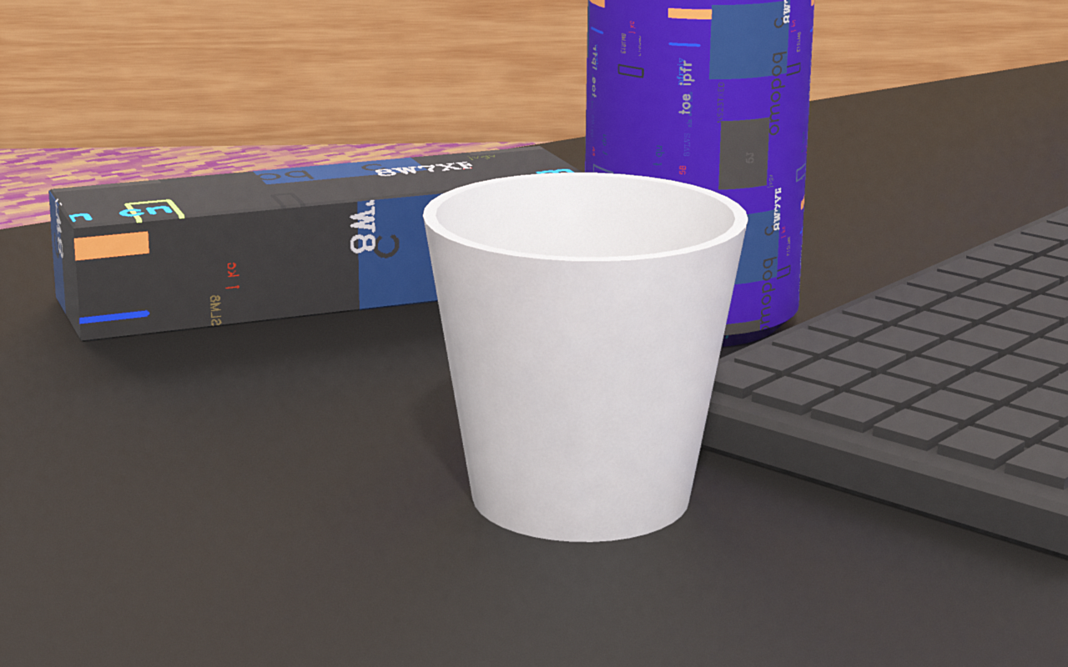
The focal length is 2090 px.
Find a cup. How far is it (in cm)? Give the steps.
Pixel: (583, 343)
Endpoints: (448, 357), (718, 357)
Size in pixels = 718 − 448 = 270 px
Actual size ≈ 6.6 cm
Depth = focal length × actual size / size in pixels = 2090 × 6.6 / 270 = 51.1 cm
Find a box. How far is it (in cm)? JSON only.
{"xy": [259, 241], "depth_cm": 66.0}
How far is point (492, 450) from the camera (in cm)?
51.1
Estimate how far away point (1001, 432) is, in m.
0.539
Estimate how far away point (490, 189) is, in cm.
54.0
